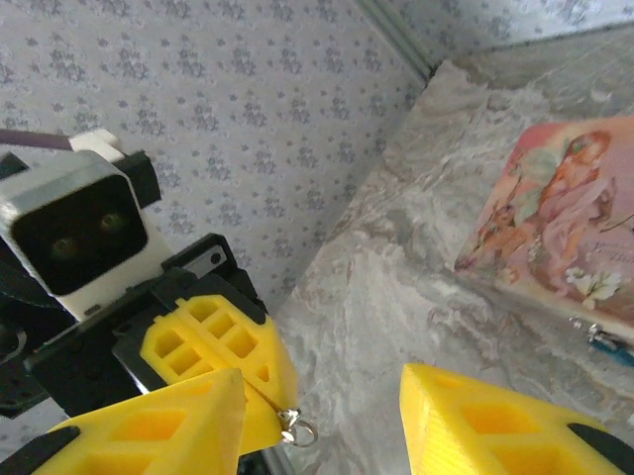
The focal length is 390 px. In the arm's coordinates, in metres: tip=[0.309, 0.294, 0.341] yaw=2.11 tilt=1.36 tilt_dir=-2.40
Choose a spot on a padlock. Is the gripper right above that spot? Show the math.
Padlock: pixel (606, 343)
Where the gripper would land: below the image
Offset right in the image ≈ 0.038 m
Offset up in the image ≈ 0.112 m
Image right, in the arm's axes = (cos(yaw), sin(yaw)) = (cos(2.11), sin(2.11)) = (-0.513, 0.858)
Image up, in the arm's axes = (-sin(yaw), cos(yaw)) = (-0.858, -0.513)
Move = offset right · image right + offset up · image up = 0.038 · (-0.513, 0.858) + 0.112 · (-0.858, -0.513) = (-0.116, -0.025) m
Goal = tip + move = (0.309, 0.294) + (-0.116, -0.025) = (0.193, 0.269) m
Distance to move = √((-0.116)² + (-0.025)²) = 0.119 m
Lined up (within 0.02 m)? 0.119 ≥ 0.02, so no
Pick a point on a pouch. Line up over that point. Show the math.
Pouch: pixel (555, 228)
Where the gripper would land: below the image
Offset right in the image ≈ 0.055 m
Offset up in the image ≈ 0.198 m
Image right, in the arm's axes = (cos(yaw), sin(yaw)) = (cos(2.11), sin(2.11)) = (-0.513, 0.858)
Image up, in the arm's axes = (-sin(yaw), cos(yaw)) = (-0.858, -0.513)
Move = offset right · image right + offset up · image up = 0.055 · (-0.513, 0.858) + 0.198 · (-0.858, -0.513) = (-0.198, -0.054) m
Goal = tip + move = (0.309, 0.294) + (-0.198, -0.054) = (0.111, 0.240) m
Distance to move = √((-0.198)² + (-0.054)²) = 0.205 m
Already lined up (within 0.02 m)? 0.205 ≥ 0.02, so no
